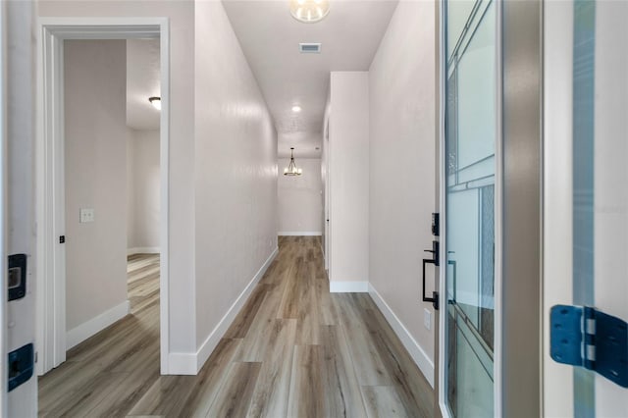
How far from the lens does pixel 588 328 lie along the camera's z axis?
393mm

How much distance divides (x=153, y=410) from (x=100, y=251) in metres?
1.63

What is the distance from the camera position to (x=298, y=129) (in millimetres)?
6262

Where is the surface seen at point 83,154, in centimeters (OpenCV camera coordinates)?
(-197, -47, 224)

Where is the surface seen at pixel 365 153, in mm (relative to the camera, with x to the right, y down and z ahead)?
(678, -730, 3457)

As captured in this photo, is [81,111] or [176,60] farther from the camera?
[81,111]

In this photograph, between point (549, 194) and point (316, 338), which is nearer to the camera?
point (549, 194)

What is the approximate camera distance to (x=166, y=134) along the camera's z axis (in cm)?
175

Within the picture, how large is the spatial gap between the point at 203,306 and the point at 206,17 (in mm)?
2145

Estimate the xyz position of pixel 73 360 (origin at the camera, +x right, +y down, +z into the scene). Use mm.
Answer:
(-1775, 1117, 1935)

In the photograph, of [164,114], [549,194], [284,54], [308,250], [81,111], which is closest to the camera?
[549,194]

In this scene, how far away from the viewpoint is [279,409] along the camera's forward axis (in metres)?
1.44

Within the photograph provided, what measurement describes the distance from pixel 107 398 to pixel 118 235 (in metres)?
1.58

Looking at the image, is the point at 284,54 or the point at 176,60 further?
the point at 284,54

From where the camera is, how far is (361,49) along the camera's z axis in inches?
116

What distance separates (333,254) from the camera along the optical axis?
11.4ft

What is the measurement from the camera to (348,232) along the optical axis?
3.46m

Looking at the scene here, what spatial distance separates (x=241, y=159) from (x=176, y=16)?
1436 millimetres

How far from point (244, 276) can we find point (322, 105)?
3263 millimetres

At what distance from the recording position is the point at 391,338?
2.24 m

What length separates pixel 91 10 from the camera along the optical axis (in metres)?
1.78

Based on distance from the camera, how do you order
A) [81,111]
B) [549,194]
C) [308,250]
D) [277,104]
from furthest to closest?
[308,250], [277,104], [81,111], [549,194]

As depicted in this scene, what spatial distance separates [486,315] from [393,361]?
1.32m
